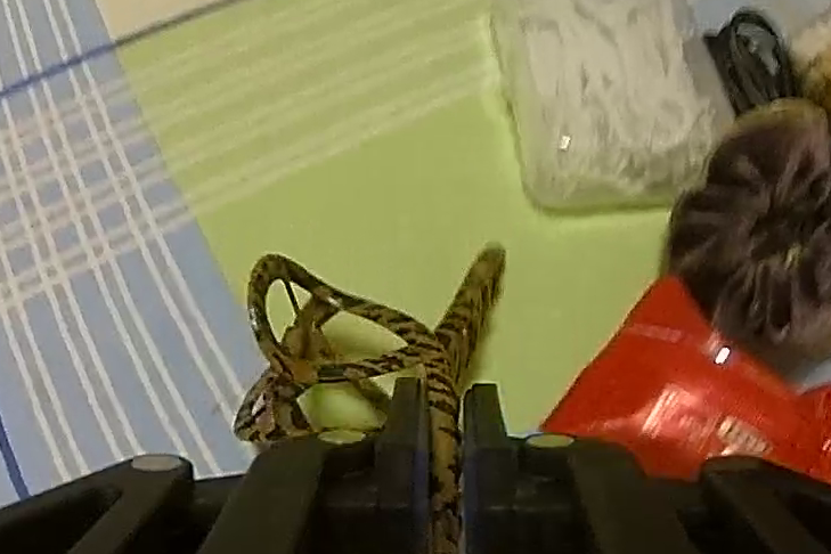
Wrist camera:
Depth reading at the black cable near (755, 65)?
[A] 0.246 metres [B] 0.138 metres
A

